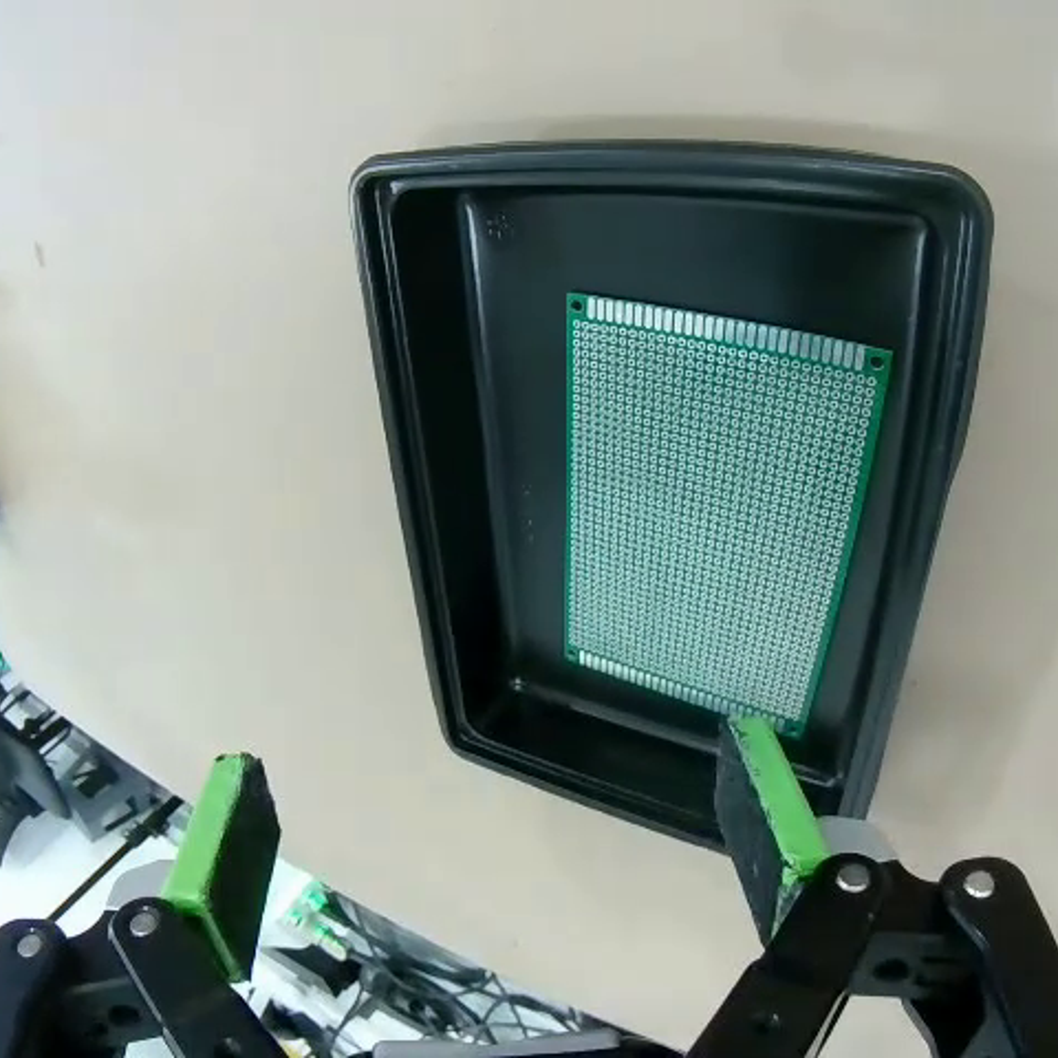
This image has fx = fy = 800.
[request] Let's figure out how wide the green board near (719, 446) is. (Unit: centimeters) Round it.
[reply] Approximately 8 centimeters.
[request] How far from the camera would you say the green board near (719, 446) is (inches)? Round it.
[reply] About 8 inches.
